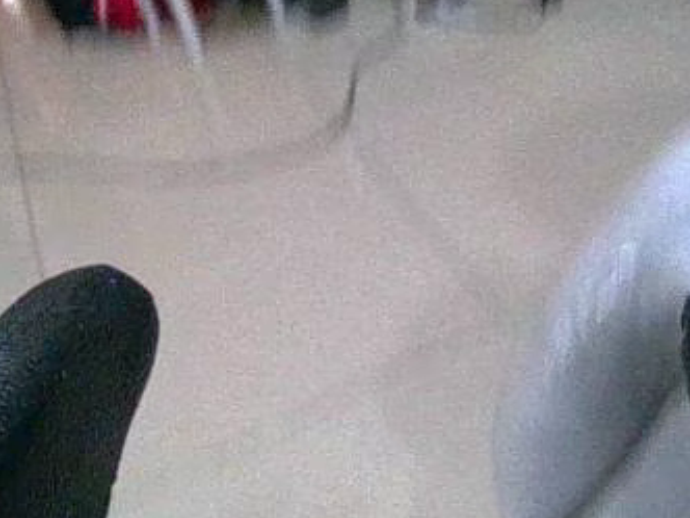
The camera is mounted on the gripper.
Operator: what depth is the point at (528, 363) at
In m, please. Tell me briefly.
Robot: It's 0.764 meters away.
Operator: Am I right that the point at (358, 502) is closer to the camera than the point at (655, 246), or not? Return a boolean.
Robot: false
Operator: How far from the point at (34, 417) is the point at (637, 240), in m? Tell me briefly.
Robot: It comes to 0.612 meters.
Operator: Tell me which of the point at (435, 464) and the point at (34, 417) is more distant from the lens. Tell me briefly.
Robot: The point at (435, 464) is more distant.
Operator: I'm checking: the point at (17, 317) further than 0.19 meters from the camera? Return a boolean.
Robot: false
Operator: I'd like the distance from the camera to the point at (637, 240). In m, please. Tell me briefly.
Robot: It's 0.630 meters away.
